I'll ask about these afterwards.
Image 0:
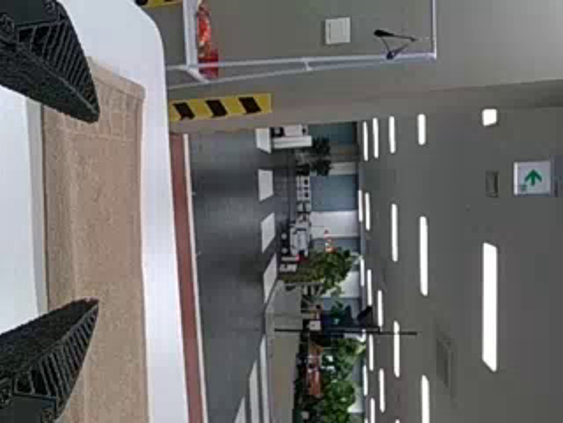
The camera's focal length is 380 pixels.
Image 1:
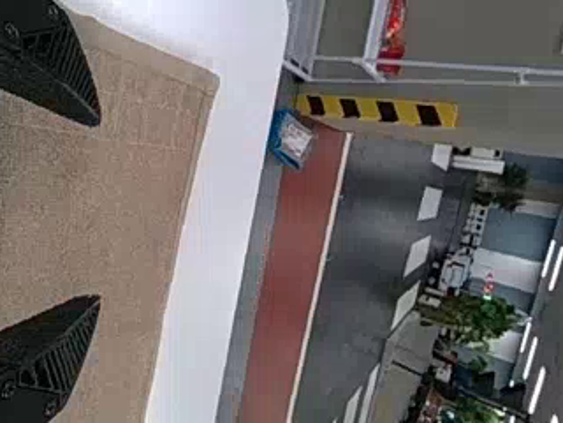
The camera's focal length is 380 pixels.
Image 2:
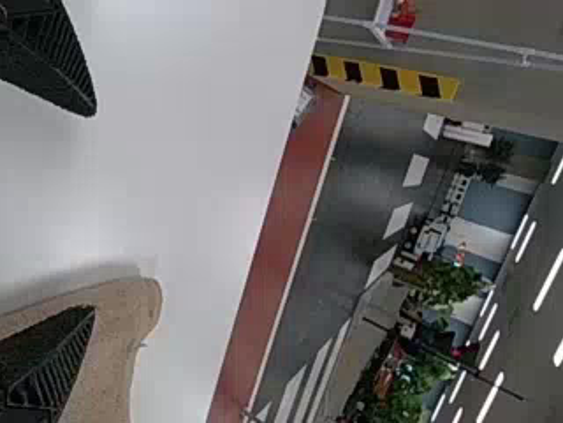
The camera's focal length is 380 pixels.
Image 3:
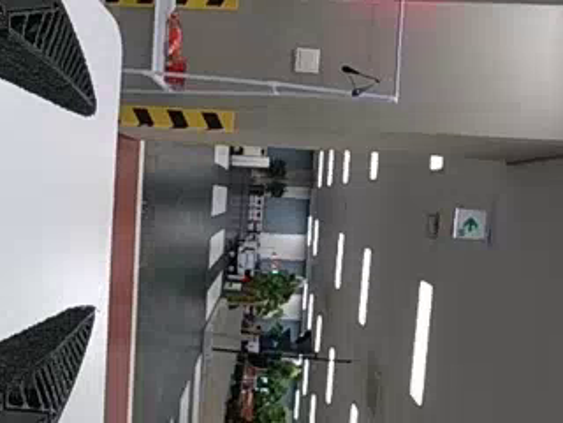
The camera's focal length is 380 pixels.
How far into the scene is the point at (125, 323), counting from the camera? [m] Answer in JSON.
{"result_m": 2.71}
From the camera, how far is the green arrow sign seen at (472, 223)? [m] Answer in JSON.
{"result_m": 2.96}
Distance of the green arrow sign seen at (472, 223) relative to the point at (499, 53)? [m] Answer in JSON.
{"result_m": 1.34}
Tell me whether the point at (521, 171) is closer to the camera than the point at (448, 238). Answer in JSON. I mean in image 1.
{"result": false}
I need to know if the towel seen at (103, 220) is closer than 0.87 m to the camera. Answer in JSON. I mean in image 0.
{"result": true}
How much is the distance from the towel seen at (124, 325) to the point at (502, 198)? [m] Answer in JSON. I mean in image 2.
{"result_m": 13.45}
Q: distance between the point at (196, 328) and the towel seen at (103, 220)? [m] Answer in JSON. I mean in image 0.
{"result_m": 2.88}
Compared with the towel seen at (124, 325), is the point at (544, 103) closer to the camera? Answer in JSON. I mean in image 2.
{"result": false}
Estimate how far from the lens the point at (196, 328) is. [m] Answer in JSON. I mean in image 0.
{"result_m": 3.06}
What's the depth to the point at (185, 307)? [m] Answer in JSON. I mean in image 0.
{"result_m": 2.84}
